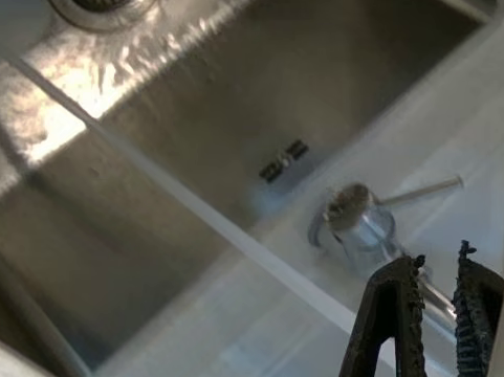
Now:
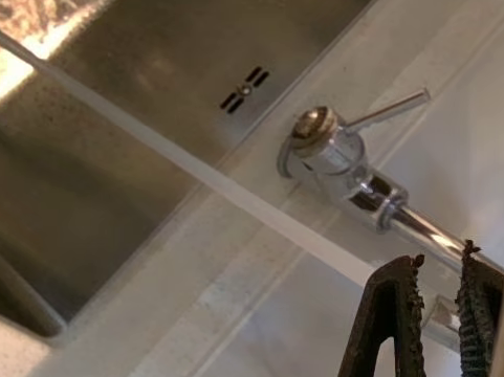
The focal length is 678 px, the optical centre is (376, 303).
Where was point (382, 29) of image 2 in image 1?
[419, 114]
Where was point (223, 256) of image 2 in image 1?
[247, 317]
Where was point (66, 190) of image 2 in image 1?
[104, 242]
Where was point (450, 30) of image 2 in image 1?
[481, 118]
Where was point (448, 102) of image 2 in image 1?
[476, 185]
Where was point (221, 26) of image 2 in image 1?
[267, 100]
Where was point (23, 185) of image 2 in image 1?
[63, 235]
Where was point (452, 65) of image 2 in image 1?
[481, 151]
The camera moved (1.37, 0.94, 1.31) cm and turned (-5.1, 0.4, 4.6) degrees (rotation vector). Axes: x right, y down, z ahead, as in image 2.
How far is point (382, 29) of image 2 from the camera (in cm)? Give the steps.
Match in image 1: (419, 114)
Lens distortion: small
With the camera's turn undone = (419, 114) rotated by (5.1, -0.4, -4.6) degrees = (397, 44)
Parallax in x = 397 − 382 = 15 px
Pixels from centre = 397 − 376 = 21 px
Depth = (focal length × move right − pixels from centre × move ahead) ÷ parallax = (678 × 1.37 − 21 × 1.31) ÷ 15 = (928.86 − 27.51) ÷ 15 = 901.35 ÷ 15 = 60.1 cm
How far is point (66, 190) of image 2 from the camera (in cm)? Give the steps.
Match in image 1: (104, 242)
Lens distortion: small
With the camera's turn undone = (104, 242) rotated by (5.1, -0.4, -4.6) degrees = (89, 203)
Parallax in x = 89 − 66 = 23 px
Pixels from centre = 89 − 376 = -287 px
Depth = (focal length × move right − pixels from centre × move ahead) ÷ parallax = (678 × 1.37 − (-287) × 1.31) ÷ 23 = (928.86 − (-375.97)) ÷ 23 = 1304.83 ÷ 23 = 56.7 cm
